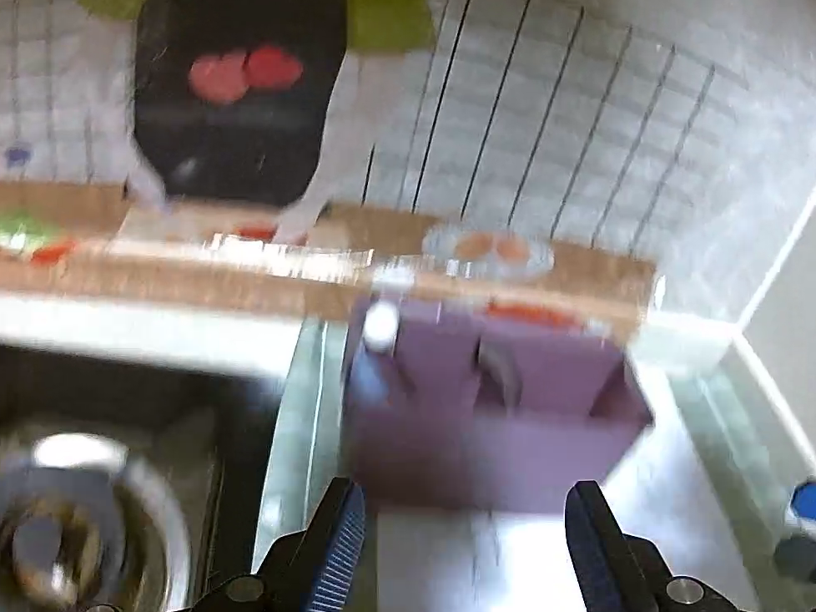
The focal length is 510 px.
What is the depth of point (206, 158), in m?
0.34
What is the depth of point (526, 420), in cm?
27.9
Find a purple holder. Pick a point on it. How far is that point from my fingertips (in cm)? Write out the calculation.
Where the fingertips would meet: pixel (461, 490), depth ≈ 13.1 cm
Purple holder: pixel (490, 415), depth ≈ 27.5 cm
Forward = object depth - fingertip depth = 27.5 - 13.1 = 14.4 cm
Right of the fingertips ≈ 1.5 cm
Down from the fingertips ≈ -0.3 cm
Distance = √(forward² + right² + down²) = √(14.4² + 1.5² + (-0.3)²) = 14.5 cm
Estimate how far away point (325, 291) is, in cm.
43.1
